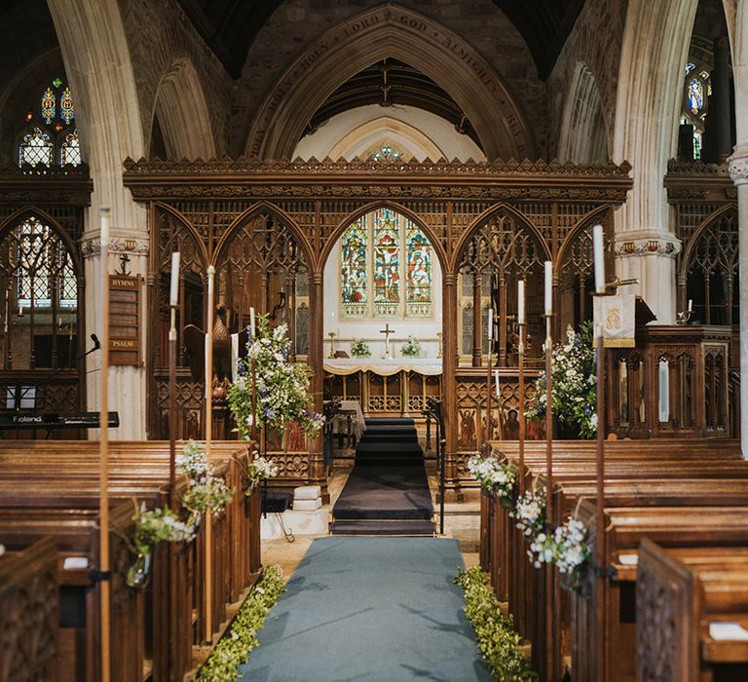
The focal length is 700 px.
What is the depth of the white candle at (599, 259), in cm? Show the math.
Edges: (597, 224), (600, 294)
Real span ≈ 24.9 cm
Span in the image = √((600 - 597)² + (294 - 224)²) = 70 px
Depth = focal length × real span / span in the image = 700 × 24.9 / 70 = 249.0 cm
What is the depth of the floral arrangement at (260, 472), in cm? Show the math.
Edges: (252, 450), (252, 492)
Real span ≈ 28.0 cm
Span in the image = 492 - 450 = 42 px
Depth = focal length × real span / span in the image = 700 × 28.0 / 42 = 466.7 cm
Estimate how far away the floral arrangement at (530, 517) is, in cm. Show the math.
Edges: (528, 490), (528, 538)
Real span ≈ 21.1 cm
Span in the image = 538 - 490 = 48 px
Depth = focal length × real span / span in the image = 700 × 21.1 / 48 = 307.7 cm
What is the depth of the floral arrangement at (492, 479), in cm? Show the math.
Edges: (468, 472), (517, 472)
Real span ≈ 26.3 cm
Span in the image = 517 - 468 = 49 px
Depth = focal length × real span / span in the image = 700 × 26.3 / 49 = 375.7 cm
